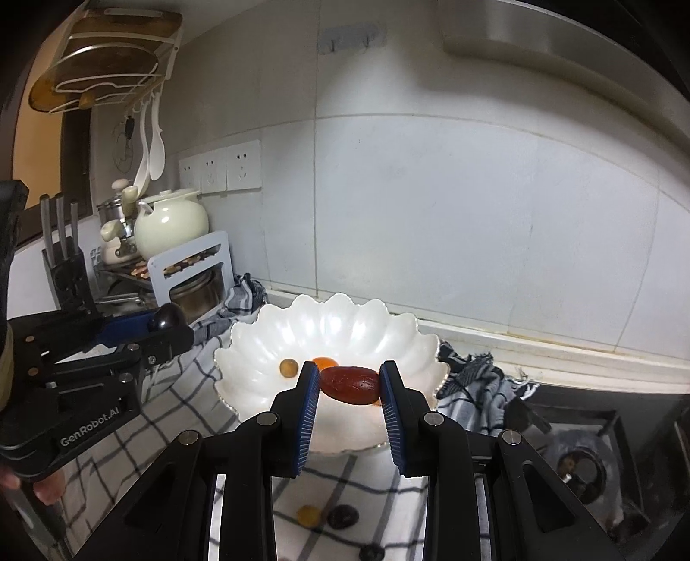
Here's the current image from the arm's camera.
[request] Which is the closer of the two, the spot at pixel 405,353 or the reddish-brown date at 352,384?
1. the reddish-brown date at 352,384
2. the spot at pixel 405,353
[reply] 1
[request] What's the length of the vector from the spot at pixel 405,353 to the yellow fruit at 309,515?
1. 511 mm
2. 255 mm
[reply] 2
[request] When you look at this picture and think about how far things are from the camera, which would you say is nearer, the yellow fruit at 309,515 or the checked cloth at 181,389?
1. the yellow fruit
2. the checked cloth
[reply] 1
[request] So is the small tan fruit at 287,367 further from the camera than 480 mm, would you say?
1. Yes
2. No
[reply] 2
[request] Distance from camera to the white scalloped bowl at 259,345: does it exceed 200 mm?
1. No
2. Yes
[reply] 2
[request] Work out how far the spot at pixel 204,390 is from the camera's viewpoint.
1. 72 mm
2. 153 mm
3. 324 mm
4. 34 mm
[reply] 3
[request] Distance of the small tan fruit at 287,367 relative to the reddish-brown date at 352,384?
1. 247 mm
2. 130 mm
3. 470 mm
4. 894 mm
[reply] 1
